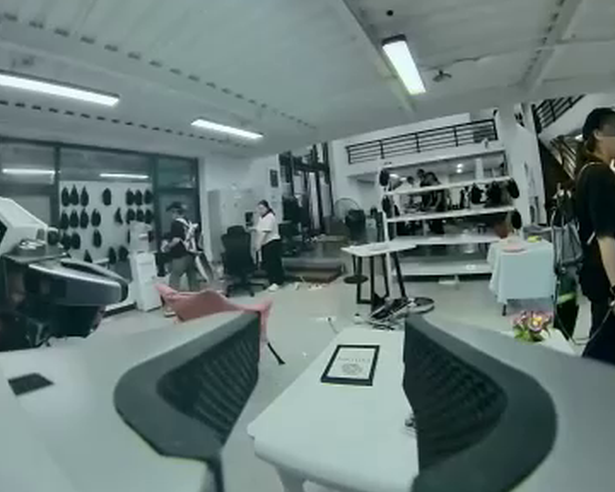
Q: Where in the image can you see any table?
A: (339, 415)
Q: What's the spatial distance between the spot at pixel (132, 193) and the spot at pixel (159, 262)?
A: 4.1 ft
